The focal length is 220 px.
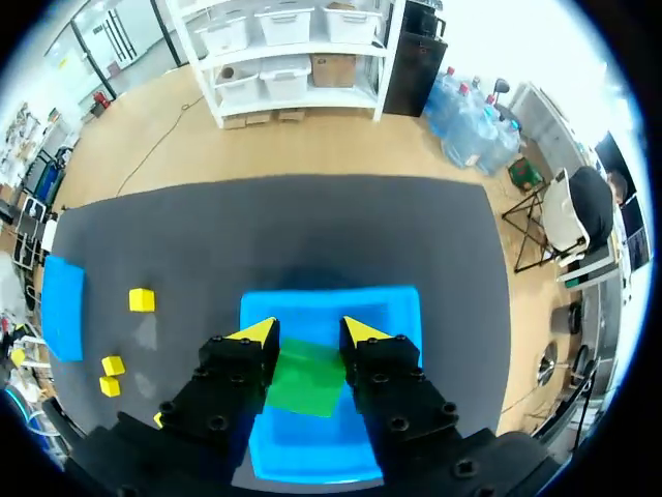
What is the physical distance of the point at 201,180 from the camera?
1.185 meters

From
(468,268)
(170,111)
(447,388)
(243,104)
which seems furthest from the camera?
(170,111)

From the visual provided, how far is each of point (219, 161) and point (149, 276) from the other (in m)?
1.163

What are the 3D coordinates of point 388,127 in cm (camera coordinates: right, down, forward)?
(47.3, -77.0, 128.1)

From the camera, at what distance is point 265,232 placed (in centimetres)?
29.1

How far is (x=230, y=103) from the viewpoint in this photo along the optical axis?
1134mm

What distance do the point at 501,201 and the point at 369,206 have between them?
1.459m

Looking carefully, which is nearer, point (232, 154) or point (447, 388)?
point (447, 388)

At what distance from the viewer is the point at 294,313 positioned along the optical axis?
0.249 metres

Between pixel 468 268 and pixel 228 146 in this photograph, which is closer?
pixel 468 268

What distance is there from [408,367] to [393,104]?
1.591 m

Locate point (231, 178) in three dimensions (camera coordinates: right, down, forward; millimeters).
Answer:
(-511, -373, 1180)

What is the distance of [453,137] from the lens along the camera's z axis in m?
1.075

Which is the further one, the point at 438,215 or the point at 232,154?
the point at 232,154

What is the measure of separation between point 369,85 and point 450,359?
160.7cm

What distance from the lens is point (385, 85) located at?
103.2 centimetres

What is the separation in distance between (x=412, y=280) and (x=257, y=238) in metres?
0.214

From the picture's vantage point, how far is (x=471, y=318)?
0.799 feet

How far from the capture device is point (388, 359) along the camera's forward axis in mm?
75

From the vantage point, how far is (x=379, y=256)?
27.7 cm

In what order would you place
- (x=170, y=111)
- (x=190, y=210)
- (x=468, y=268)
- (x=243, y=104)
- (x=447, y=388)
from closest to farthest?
(x=447, y=388)
(x=468, y=268)
(x=190, y=210)
(x=243, y=104)
(x=170, y=111)

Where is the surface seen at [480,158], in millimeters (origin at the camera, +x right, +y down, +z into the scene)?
(1047, -536, 1050)

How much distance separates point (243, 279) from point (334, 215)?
148mm
